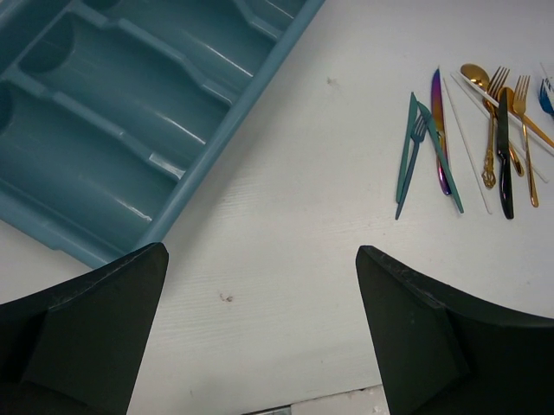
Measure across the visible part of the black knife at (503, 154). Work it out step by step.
True size ≈ 19.9 cm
Opposite edges: (500, 96), (507, 218)
Size in pixels = √((507 − 500)² + (218 − 96)²) = 122 px
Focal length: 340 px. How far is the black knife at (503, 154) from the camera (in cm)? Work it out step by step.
Depth = focal length × true size / size in pixels = 340 × 19.9 / 122 = 55.5 cm
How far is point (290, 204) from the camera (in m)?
0.47
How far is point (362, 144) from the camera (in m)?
0.50
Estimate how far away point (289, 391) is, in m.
0.42
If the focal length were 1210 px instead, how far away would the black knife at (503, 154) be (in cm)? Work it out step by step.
Depth = focal length × true size / size in pixels = 1210 × 19.9 / 122 = 197.4 cm
